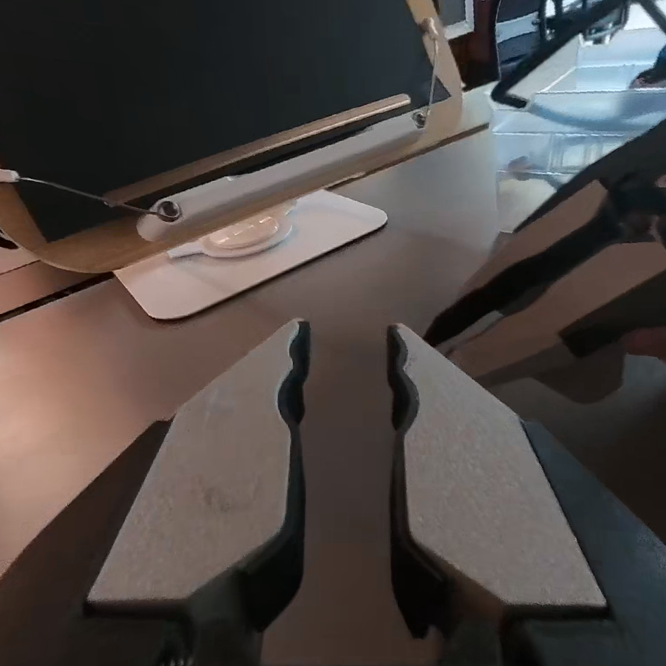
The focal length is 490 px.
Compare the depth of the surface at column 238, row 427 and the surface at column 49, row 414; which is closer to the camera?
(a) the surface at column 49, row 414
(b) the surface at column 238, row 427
(b) the surface at column 238, row 427
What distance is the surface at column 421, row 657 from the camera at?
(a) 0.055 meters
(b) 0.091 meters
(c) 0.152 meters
(c) 0.152 meters
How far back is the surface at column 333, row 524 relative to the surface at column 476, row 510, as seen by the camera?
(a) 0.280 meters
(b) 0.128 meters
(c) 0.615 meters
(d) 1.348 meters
(b) 0.128 meters
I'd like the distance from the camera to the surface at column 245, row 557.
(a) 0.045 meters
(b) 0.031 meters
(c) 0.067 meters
(c) 0.067 meters
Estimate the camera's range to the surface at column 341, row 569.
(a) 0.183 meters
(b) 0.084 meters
(a) 0.183 meters
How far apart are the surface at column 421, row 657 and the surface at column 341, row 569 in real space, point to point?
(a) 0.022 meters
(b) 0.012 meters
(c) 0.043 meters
(c) 0.043 meters
